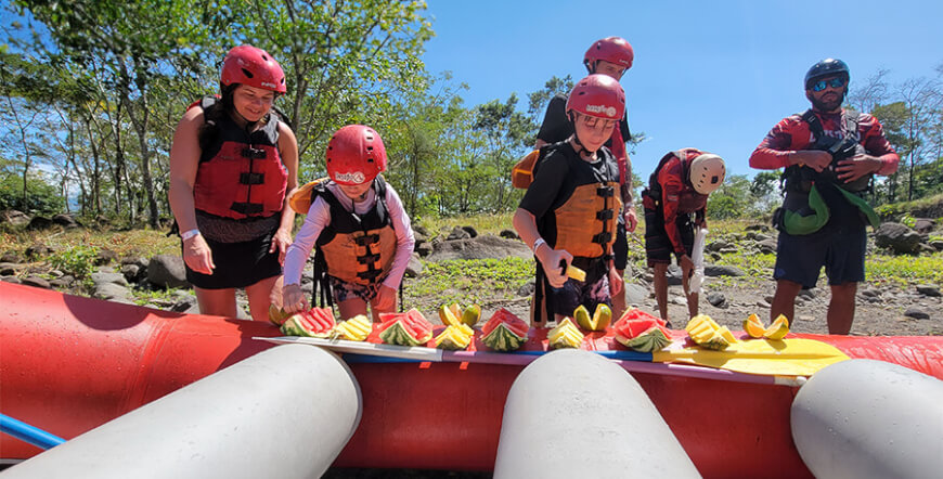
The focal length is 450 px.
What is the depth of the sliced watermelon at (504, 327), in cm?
181.5
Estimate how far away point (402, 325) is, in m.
1.848
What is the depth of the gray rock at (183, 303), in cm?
521.1
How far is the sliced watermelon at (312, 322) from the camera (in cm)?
187.7
